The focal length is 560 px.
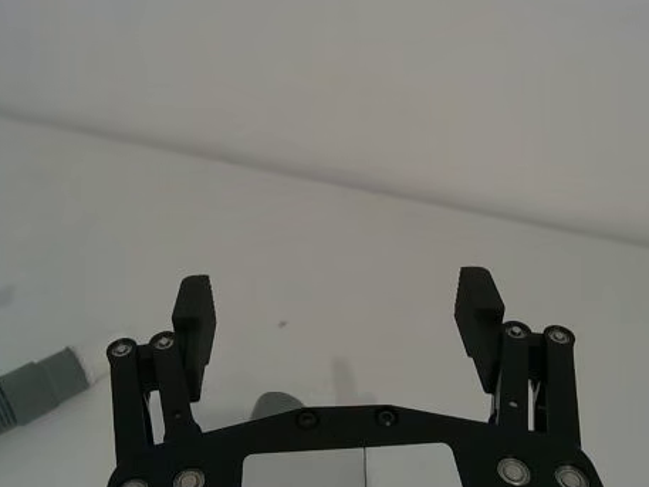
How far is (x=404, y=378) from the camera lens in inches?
14.58

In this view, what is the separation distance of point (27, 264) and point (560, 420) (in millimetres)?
427

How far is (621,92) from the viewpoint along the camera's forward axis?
1.405 feet

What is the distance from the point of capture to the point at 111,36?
50.1cm

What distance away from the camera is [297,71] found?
0.48 metres

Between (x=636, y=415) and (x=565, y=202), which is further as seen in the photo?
(x=565, y=202)

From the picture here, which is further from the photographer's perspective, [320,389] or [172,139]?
[172,139]

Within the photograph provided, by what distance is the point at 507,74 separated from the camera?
0.44 meters

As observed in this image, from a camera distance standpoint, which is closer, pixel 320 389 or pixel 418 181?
pixel 320 389

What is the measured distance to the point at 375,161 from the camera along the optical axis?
1.697ft

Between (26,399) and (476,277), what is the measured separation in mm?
286

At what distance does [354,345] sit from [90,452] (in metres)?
0.18

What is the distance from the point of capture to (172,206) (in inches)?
20.01

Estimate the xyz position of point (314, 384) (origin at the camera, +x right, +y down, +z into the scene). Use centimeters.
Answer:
(-0.7, 9.2, 36.6)

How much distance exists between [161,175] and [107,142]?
3.27 inches

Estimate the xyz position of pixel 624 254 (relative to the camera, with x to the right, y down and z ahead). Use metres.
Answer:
(0.262, 0.010, 0.491)

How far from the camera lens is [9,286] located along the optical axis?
16.64 inches

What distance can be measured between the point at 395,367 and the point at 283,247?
14.8cm

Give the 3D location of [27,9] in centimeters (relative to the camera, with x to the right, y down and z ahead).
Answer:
(-27.5, -21.8, 50.4)

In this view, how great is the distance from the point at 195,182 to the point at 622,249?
0.40m

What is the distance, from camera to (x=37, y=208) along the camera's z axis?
49.8 centimetres
